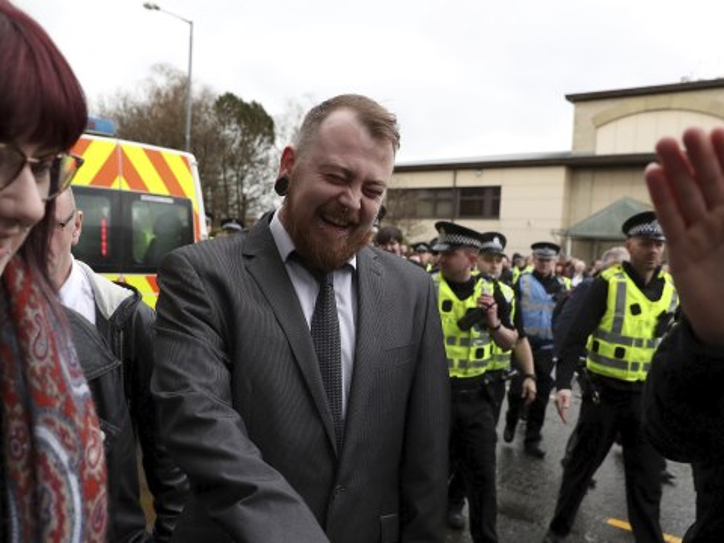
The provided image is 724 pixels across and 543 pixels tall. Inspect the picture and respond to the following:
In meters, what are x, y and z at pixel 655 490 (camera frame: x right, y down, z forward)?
(1.80, 1.35, 3.67)

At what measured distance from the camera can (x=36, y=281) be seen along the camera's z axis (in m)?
1.16

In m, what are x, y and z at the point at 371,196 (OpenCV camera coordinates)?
(0.03, -0.24, 1.86)

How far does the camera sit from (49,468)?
103 cm

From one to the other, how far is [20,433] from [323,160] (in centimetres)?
110

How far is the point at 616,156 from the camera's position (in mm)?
24967

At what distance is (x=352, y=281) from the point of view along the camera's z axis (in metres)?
1.92

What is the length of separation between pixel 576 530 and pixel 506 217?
23876 millimetres

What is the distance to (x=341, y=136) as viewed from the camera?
5.86 feet

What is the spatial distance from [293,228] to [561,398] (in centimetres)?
312

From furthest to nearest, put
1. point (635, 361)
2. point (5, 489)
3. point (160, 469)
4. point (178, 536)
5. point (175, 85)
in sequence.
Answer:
point (175, 85) → point (635, 361) → point (160, 469) → point (178, 536) → point (5, 489)

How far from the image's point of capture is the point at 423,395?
6.10 feet

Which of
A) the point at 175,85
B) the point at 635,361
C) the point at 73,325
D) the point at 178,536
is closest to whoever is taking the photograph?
the point at 73,325

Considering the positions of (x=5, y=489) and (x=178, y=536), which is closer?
(x=5, y=489)

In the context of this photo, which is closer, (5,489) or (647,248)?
(5,489)

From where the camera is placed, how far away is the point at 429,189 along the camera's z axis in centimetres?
2951

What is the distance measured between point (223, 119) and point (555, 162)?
14.5 meters

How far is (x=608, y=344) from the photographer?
4.16 meters

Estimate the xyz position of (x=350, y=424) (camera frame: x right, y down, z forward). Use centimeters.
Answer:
(-3, 43, 166)

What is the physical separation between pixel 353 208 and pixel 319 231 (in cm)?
13

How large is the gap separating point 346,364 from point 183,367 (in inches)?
20.3

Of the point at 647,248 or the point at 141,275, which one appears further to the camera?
the point at 141,275

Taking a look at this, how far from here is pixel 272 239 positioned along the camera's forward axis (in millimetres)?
1840
